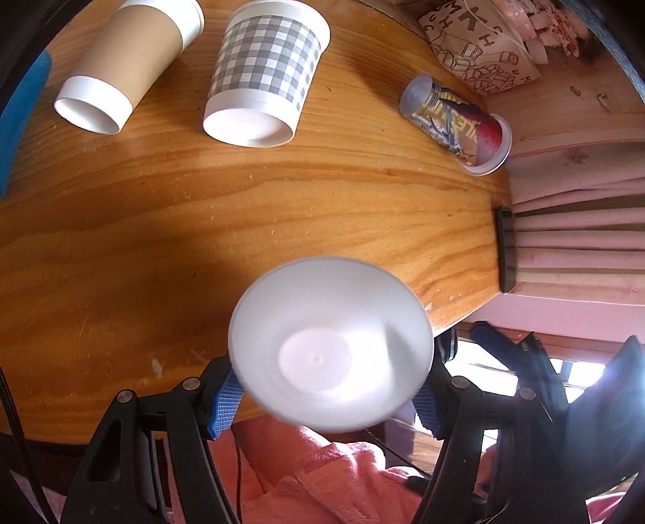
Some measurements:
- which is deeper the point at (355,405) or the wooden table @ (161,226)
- the wooden table @ (161,226)
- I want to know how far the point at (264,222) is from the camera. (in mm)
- 148 millimeters
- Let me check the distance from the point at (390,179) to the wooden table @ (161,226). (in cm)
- 18.0 centimeters
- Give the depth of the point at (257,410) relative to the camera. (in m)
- 0.145 meters
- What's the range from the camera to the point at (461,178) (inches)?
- 10.7 inches
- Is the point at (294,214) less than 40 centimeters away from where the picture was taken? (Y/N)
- Y
